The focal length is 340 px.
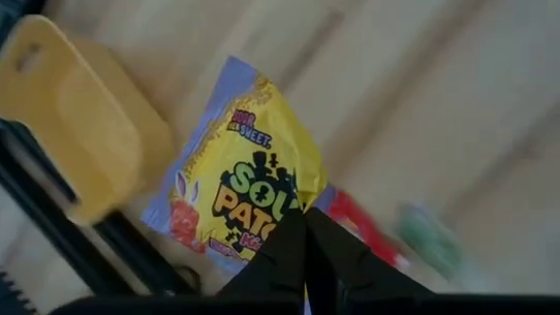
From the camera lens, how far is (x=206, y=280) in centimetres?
29.4

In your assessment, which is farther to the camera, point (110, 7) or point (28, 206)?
point (28, 206)

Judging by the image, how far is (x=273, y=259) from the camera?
70mm

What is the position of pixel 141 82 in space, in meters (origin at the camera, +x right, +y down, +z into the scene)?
(-0.124, -0.067, 0.296)

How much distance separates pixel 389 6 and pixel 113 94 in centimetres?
19.9

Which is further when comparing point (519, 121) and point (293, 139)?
point (519, 121)

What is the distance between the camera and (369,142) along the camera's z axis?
0.788 ft

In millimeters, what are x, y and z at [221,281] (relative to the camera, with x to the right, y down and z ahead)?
(-52, 109, 290)

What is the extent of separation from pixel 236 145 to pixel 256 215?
24 mm

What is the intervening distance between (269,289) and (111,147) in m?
0.29

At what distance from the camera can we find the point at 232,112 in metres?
0.11

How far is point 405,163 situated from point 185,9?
0.21 meters

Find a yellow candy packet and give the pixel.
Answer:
(243, 179)

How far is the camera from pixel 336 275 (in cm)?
6.6

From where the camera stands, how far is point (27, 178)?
33.9 centimetres

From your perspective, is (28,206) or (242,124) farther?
(28,206)

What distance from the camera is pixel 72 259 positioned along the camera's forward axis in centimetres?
31.8

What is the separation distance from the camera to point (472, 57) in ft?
0.71
